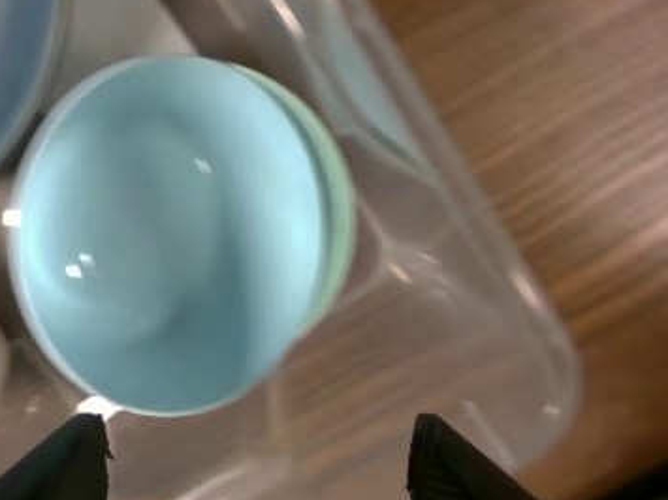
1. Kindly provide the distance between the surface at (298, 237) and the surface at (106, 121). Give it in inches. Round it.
3 inches
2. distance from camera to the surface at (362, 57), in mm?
275 millimetres
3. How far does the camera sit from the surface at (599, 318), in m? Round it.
0.32 metres
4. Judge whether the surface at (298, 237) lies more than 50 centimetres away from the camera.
No
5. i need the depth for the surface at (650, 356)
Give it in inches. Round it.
13 inches
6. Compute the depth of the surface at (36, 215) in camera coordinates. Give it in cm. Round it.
21 centimetres
